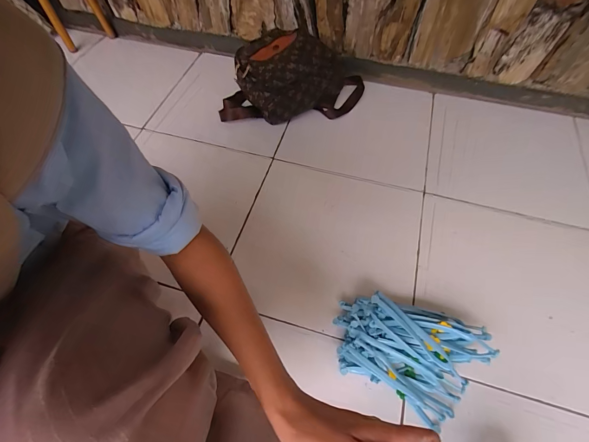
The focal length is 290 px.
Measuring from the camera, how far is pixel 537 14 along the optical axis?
0.70 metres

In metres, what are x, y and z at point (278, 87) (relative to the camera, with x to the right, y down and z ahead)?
(-0.040, -0.340, 0.748)

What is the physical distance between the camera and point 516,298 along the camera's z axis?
599mm

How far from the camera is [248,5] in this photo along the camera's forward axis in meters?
0.83

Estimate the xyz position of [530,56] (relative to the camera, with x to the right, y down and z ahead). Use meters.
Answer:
(0.608, -0.423, 0.758)

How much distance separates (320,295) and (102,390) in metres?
0.48

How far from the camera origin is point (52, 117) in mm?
163

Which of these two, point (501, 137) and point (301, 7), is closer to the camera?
point (301, 7)

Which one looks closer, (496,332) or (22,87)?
(22,87)

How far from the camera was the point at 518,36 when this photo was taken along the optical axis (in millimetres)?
737

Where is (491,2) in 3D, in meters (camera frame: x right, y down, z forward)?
(0.466, -0.517, 0.697)

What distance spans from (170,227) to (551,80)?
1.03 metres

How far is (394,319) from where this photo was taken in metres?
0.52

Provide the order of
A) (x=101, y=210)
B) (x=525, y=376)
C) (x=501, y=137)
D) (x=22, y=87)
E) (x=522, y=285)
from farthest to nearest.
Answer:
(x=501, y=137) → (x=522, y=285) → (x=525, y=376) → (x=101, y=210) → (x=22, y=87)

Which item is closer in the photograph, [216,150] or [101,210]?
[101,210]

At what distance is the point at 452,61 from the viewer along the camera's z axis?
83.4 centimetres

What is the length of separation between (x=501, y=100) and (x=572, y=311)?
60.5 cm

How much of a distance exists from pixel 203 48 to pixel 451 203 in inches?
35.35

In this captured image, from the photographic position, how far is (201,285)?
291 millimetres

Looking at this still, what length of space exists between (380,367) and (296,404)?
0.34 meters

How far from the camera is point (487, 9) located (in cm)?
71.4

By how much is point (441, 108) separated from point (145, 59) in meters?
1.02

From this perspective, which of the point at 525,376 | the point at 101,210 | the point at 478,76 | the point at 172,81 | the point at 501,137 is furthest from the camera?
the point at 172,81
